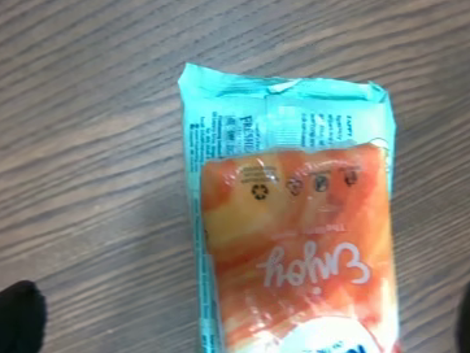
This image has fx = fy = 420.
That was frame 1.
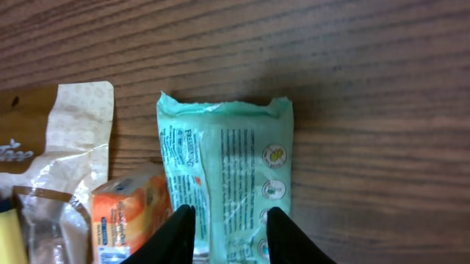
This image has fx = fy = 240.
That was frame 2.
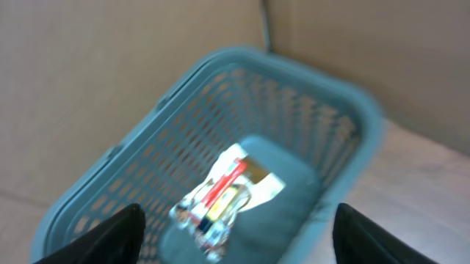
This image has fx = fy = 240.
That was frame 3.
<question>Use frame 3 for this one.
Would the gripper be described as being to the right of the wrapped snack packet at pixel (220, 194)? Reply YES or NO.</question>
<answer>YES.</answer>
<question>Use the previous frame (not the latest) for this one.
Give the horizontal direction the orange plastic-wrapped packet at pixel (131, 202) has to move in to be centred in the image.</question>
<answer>Right.</answer>
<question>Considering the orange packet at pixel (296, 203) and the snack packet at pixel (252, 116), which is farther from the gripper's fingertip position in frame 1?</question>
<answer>The snack packet.</answer>
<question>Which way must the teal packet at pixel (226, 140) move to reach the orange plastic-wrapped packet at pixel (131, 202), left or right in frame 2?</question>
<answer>Left.</answer>
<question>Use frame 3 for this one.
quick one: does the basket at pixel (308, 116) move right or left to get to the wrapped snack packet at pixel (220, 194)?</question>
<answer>Left.</answer>
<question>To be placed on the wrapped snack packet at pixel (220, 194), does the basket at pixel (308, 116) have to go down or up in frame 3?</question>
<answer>Down.</answer>
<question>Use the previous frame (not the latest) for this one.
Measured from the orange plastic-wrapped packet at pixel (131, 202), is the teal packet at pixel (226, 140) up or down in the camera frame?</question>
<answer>Up.</answer>
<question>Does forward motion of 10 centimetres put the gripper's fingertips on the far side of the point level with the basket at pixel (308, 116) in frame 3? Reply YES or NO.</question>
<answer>NO.</answer>
